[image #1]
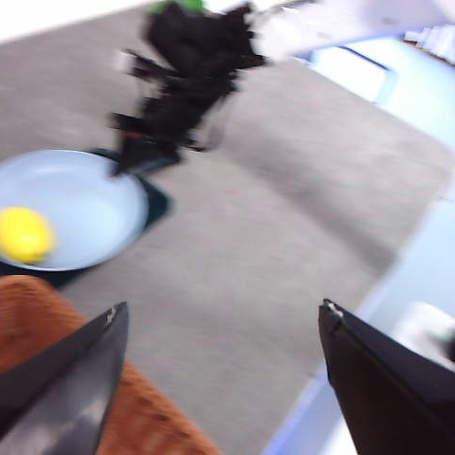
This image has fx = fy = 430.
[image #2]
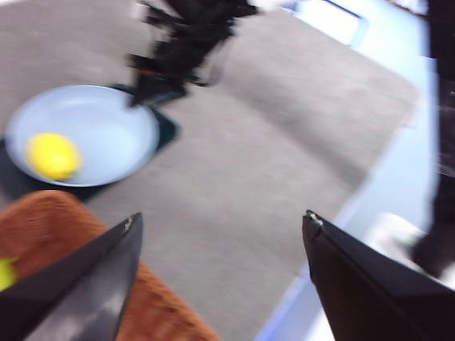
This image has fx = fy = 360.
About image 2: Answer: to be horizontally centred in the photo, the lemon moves right.
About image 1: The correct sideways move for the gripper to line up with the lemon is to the left.
